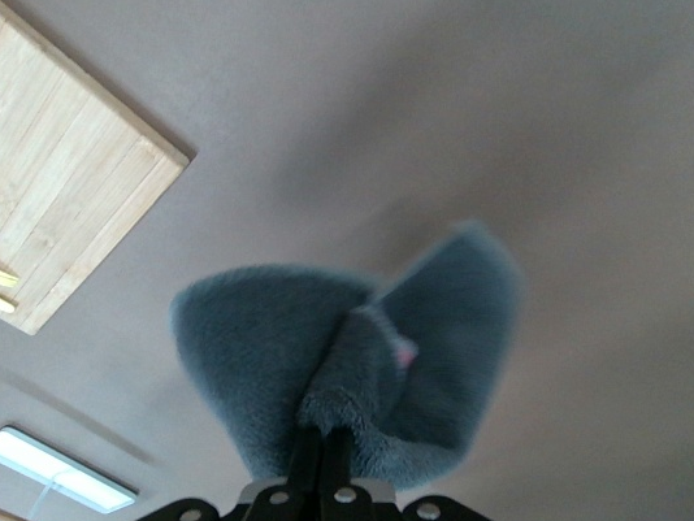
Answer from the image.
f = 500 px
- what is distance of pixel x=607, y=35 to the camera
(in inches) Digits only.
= 12.8
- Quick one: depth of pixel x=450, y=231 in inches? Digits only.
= 17.2
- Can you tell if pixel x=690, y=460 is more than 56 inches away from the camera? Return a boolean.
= False
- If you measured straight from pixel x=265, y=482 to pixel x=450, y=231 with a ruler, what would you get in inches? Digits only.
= 13.3
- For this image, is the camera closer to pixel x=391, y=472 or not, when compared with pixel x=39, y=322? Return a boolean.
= True
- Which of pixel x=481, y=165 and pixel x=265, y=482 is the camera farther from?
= pixel x=481, y=165
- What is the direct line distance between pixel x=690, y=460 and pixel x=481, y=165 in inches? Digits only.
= 19.2
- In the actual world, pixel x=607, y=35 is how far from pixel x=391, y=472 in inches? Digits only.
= 12.3
